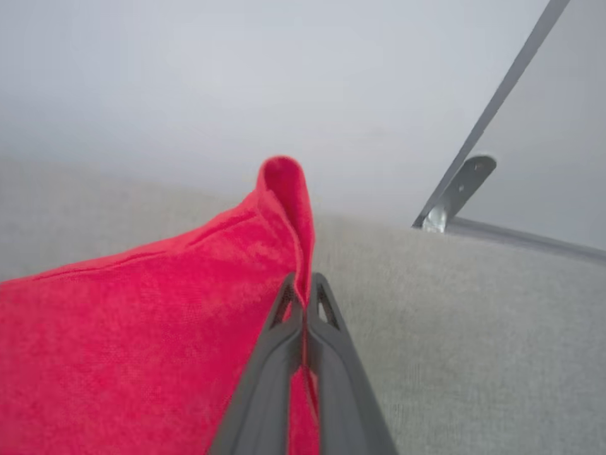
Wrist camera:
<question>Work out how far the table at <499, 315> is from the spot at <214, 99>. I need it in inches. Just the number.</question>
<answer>14.2</answer>
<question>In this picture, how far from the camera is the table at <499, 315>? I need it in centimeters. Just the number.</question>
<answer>25.3</answer>
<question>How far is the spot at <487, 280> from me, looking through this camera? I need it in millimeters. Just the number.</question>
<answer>272</answer>
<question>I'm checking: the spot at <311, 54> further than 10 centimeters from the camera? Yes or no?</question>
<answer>Yes</answer>
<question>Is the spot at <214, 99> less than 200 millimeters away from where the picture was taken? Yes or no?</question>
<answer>No</answer>
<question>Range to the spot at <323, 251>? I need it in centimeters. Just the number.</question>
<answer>27.0</answer>
